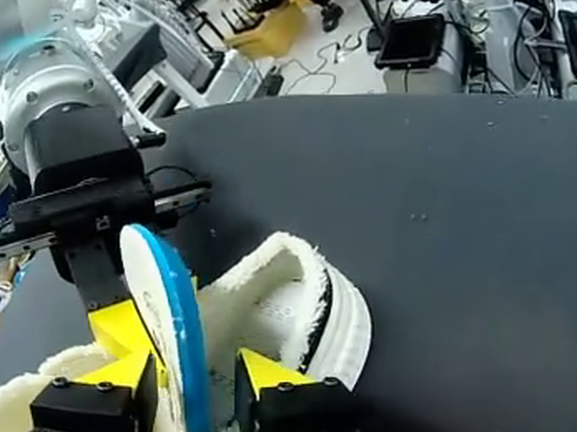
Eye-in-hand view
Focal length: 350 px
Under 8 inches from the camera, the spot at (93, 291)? yes
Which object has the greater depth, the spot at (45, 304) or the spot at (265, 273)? the spot at (45, 304)
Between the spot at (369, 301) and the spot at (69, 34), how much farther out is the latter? 2.5 inches
